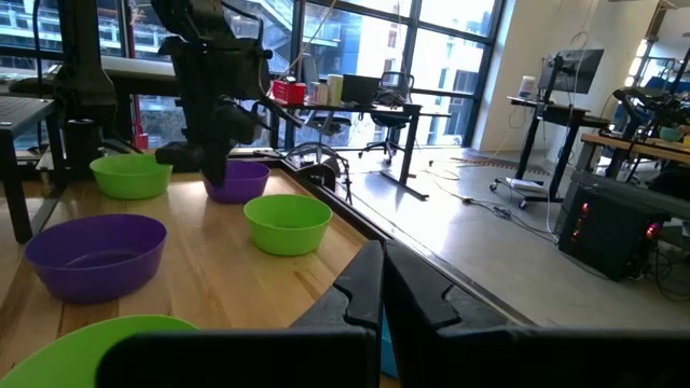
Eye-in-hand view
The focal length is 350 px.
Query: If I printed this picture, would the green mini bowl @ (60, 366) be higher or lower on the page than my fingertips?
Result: lower
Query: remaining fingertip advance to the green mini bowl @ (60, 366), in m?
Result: 0.076
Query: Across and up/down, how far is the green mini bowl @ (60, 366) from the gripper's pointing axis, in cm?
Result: left by 20.1 / down by 12.9
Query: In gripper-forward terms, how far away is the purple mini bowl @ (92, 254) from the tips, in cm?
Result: 24.3
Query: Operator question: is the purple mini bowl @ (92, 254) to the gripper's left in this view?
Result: yes
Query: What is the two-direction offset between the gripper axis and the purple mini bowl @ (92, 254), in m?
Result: left by 0.302 / down by 0.144
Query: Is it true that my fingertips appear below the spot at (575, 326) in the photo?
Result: no
